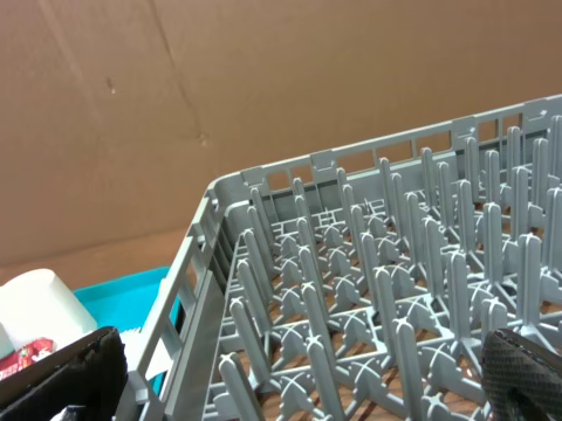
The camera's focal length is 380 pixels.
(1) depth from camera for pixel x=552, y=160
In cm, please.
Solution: 44 cm
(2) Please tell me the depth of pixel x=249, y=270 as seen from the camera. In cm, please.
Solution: 34 cm
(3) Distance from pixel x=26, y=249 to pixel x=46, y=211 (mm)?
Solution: 96 mm
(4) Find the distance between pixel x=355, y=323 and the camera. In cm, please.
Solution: 32 cm
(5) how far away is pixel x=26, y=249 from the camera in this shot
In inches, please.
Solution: 27 in
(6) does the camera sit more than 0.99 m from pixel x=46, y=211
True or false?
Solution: false
